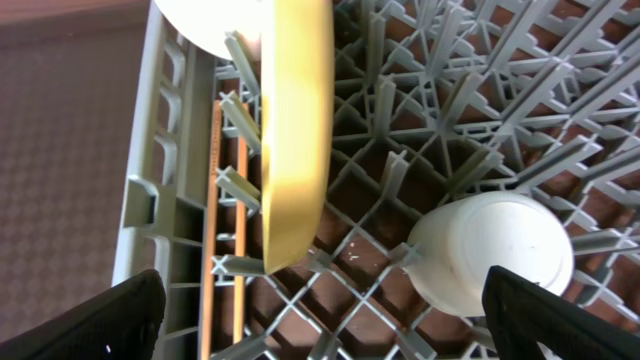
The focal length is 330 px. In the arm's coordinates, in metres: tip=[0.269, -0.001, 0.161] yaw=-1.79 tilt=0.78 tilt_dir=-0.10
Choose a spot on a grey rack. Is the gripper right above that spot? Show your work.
Grey rack: pixel (150, 150)
Where the gripper would land: (343, 295)
Gap right in the picture ~ -0.118 m
Gap up in the picture ~ 0.086 m
Picture right, in the arm's axes = (cos(yaw), sin(yaw)) = (cos(-1.79), sin(-1.79)) = (-0.217, -0.976)
Picture up, in the arm's axes = (-sin(yaw), cos(yaw)) = (0.976, -0.217)
Move = gap right * picture right + gap up * picture up = -0.118 * (-0.217, -0.976) + 0.086 * (0.976, -0.217) = (0.110, 0.097) m
New position = tip + move = (0.269, -0.001) + (0.110, 0.097) = (0.379, 0.096) m
Distance to move = sqrt(0.110**2 + 0.097**2) = 0.147 m
Lined up (within 0.02 m)? 0.147 >= 0.02, so no
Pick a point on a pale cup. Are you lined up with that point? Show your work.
Pale cup: pixel (491, 249)
Where the gripper would land: (343, 295)
Gap right in the picture ~ 0.075 m
Gap up in the picture ~ 0.021 m
Picture right, in the arm's axes = (cos(yaw), sin(yaw)) = (cos(-1.79), sin(-1.79)) = (-0.217, -0.976)
Picture up, in the arm's axes = (-sin(yaw), cos(yaw)) = (0.976, -0.217)
Move = gap right * picture right + gap up * picture up = 0.075 * (-0.217, -0.976) + 0.021 * (0.976, -0.217) = (0.004, -0.078) m
New position = tip + move = (0.269, -0.001) + (0.004, -0.078) = (0.273, -0.079) m
Distance to move = sqrt(0.004**2 + (-0.078)**2) = 0.078 m
Lined up (within 0.02 m)? 0.078 >= 0.02, so no
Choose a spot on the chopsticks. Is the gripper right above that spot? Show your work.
Chopsticks: pixel (240, 228)
Where the gripper would land: (343, 295)
Gap right in the picture ~ -0.081 m
Gap up in the picture ~ 0.050 m
Picture right, in the arm's axes = (cos(yaw), sin(yaw)) = (cos(-1.79), sin(-1.79)) = (-0.217, -0.976)
Picture up, in the arm's axes = (-sin(yaw), cos(yaw)) = (0.976, -0.217)
Move = gap right * picture right + gap up * picture up = -0.081 * (-0.217, -0.976) + 0.050 * (0.976, -0.217) = (0.066, 0.068) m
New position = tip + move = (0.269, -0.001) + (0.066, 0.068) = (0.335, 0.067) m
Distance to move = sqrt(0.066**2 + 0.068**2) = 0.095 m
Lined up (within 0.02 m)? 0.095 >= 0.02, so no
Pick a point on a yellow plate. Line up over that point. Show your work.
Yellow plate: pixel (295, 130)
Where the gripper would land: (343, 295)
Gap right in the picture ~ -0.008 m
Gap up in the picture ~ 0.053 m
Picture right, in the arm's axes = (cos(yaw), sin(yaw)) = (cos(-1.79), sin(-1.79)) = (-0.217, -0.976)
Picture up, in the arm's axes = (-sin(yaw), cos(yaw)) = (0.976, -0.217)
Move = gap right * picture right + gap up * picture up = -0.008 * (-0.217, -0.976) + 0.053 * (0.976, -0.217) = (0.053, -0.004) m
New position = tip + move = (0.269, -0.001) + (0.053, -0.004) = (0.322, -0.005) m
Distance to move = sqrt(0.053**2 + (-0.004)**2) = 0.053 m
Lined up already (within 0.02 m)? 0.053 >= 0.02, so no
